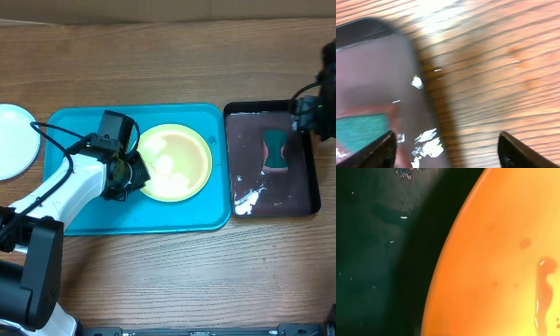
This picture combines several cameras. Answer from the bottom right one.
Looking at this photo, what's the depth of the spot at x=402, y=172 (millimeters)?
~83 millimeters
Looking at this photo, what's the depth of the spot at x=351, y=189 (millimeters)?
~80 millimeters
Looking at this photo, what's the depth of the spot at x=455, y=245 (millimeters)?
~97 millimeters
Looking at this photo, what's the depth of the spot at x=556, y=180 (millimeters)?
~104 millimeters
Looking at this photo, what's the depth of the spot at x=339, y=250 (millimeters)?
~82 millimeters
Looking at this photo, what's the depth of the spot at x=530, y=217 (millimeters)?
~105 millimeters
